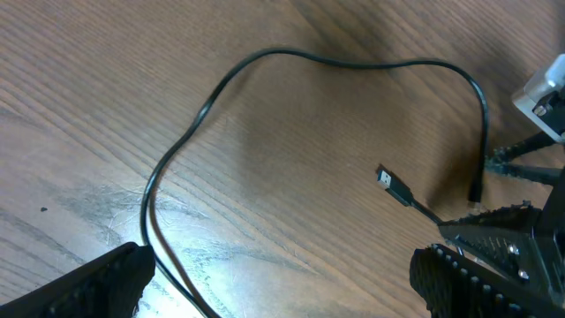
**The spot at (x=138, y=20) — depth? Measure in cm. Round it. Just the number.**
23

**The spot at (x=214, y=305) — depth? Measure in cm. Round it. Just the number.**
24

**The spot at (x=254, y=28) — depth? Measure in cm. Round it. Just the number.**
24

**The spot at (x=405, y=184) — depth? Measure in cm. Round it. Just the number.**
27

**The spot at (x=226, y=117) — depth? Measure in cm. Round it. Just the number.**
24

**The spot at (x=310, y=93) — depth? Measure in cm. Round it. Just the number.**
25

